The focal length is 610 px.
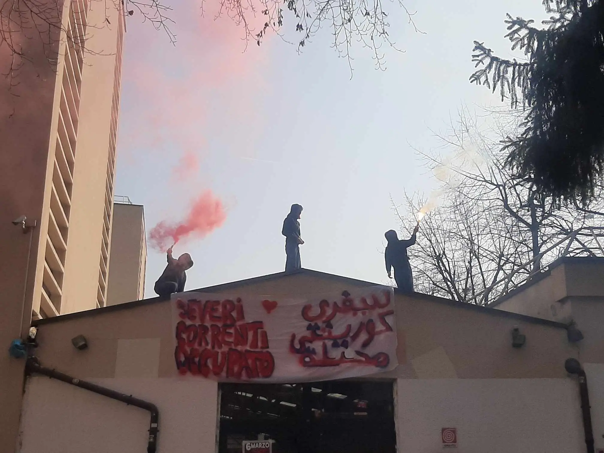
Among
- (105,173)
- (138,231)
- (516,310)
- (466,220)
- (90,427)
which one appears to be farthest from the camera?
(138,231)

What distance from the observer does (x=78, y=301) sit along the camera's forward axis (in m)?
13.5

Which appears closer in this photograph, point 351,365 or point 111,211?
point 351,365

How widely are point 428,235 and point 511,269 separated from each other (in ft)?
14.4

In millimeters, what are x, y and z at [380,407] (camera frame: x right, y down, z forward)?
(1172, 2680, 9086)

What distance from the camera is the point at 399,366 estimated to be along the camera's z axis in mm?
9133

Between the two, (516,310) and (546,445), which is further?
(516,310)

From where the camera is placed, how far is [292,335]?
30.5 ft

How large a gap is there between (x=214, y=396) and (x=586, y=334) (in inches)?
224

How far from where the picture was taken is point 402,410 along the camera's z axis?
8.97 metres

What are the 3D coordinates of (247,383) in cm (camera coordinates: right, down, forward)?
(-81, 234, 910)

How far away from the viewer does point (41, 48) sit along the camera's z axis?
405 inches

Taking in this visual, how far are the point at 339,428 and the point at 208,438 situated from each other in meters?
1.89

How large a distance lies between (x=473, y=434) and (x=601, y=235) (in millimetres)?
8539

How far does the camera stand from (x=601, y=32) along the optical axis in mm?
9000

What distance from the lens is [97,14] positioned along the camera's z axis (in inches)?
603

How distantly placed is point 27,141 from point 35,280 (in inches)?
88.7

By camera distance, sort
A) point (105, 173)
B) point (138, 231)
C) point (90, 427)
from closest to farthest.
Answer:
point (90, 427), point (105, 173), point (138, 231)

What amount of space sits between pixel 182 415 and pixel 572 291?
6.16 metres

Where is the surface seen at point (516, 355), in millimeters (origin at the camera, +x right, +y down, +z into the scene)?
(3258, 1957, 9289)

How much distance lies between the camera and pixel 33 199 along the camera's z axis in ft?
30.6

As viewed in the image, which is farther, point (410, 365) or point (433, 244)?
point (433, 244)

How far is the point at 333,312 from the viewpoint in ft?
30.8
